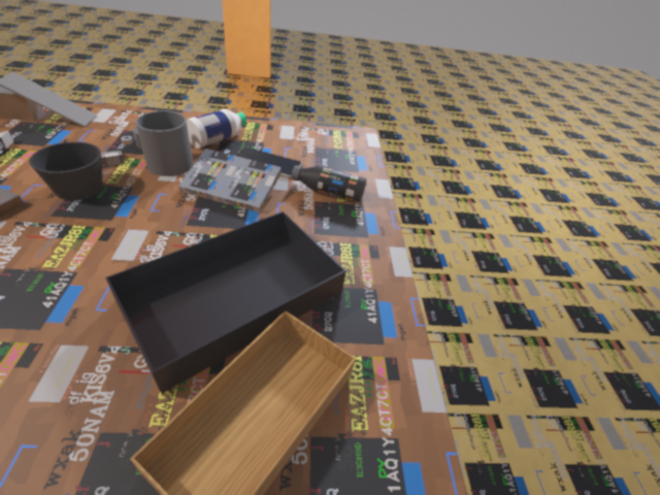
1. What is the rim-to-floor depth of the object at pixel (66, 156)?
64 millimeters
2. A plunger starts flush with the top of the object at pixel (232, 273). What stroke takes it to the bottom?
46 millimeters
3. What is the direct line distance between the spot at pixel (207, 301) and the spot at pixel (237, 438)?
197 millimeters
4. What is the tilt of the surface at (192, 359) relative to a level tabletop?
90 degrees
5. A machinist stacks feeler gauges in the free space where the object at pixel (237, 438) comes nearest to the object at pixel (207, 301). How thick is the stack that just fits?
5 millimeters
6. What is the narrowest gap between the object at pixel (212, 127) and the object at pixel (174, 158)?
31 millimeters
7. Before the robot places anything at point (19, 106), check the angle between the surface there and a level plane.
90 degrees
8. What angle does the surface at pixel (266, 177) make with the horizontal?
14 degrees
